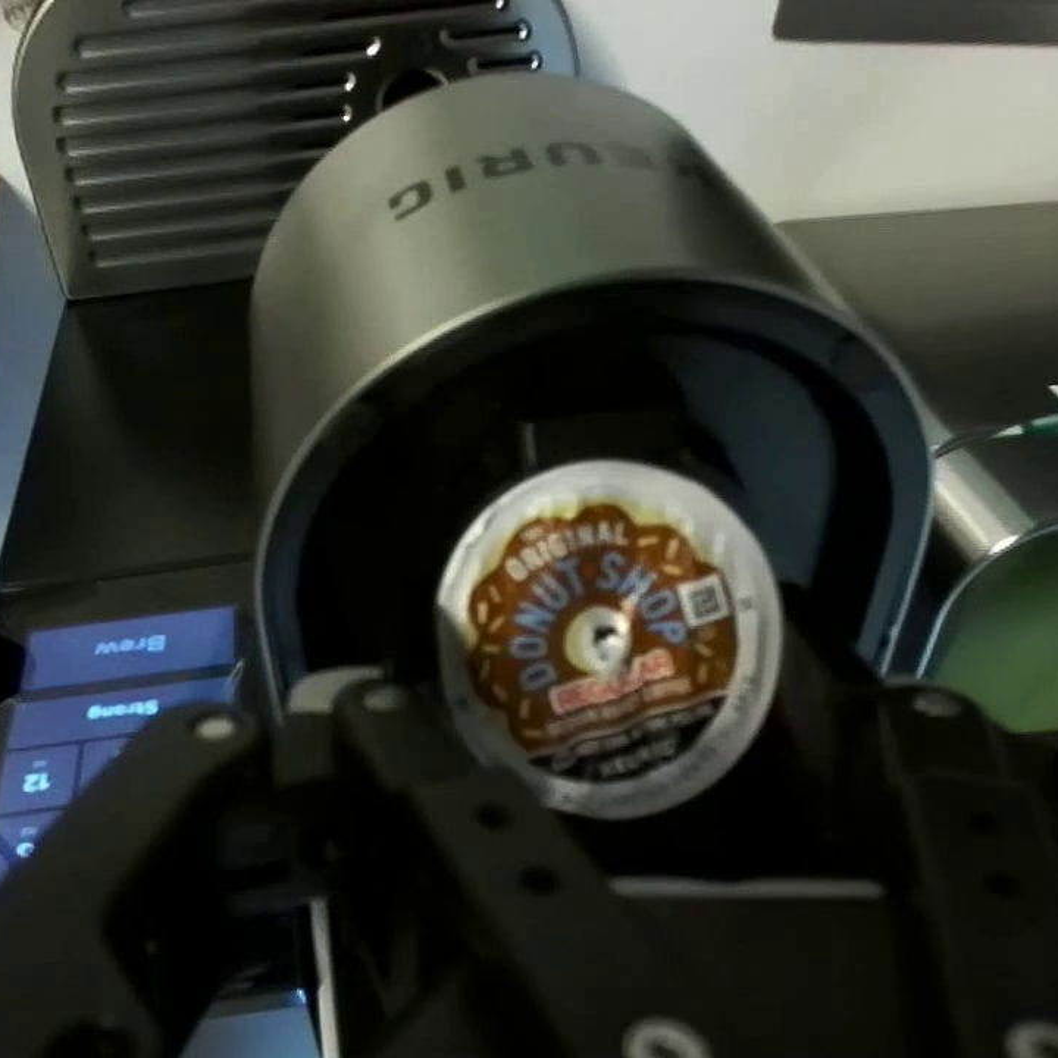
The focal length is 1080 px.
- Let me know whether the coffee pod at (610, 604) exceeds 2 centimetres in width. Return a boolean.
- true
